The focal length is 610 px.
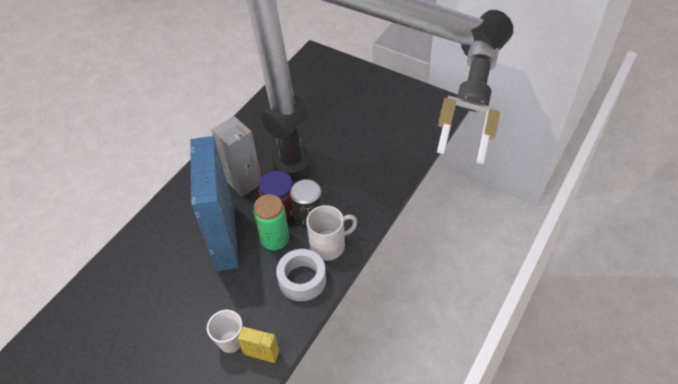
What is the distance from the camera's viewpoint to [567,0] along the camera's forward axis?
176.4 centimetres

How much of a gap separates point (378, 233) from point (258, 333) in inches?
16.09

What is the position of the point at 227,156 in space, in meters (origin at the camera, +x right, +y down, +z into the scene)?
(-0.276, -0.088, 1.512)

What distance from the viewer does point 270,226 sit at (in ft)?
4.67

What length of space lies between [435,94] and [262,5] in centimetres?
73.2

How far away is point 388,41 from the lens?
280.4cm

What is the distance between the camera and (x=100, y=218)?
8.211 ft

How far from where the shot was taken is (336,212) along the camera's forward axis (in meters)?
1.45

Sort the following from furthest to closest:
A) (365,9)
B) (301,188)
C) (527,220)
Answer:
1. (527,220)
2. (301,188)
3. (365,9)

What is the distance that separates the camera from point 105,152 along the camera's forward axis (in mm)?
2728

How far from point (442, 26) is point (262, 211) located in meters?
0.57

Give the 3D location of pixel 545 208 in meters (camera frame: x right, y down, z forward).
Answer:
(0.829, 0.067, 2.451)

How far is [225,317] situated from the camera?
133.7 cm

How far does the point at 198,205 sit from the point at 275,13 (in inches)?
17.10

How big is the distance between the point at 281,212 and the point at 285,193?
0.08 meters

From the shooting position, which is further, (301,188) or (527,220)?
(527,220)

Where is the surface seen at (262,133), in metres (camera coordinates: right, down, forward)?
(-0.220, -0.166, 1.752)

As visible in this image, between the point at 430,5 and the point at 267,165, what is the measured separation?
64.8 cm

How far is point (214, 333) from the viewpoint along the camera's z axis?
1.33 meters

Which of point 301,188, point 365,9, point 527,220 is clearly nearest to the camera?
point 365,9

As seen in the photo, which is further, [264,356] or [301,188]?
[301,188]

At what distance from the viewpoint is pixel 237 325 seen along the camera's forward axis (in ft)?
4.42
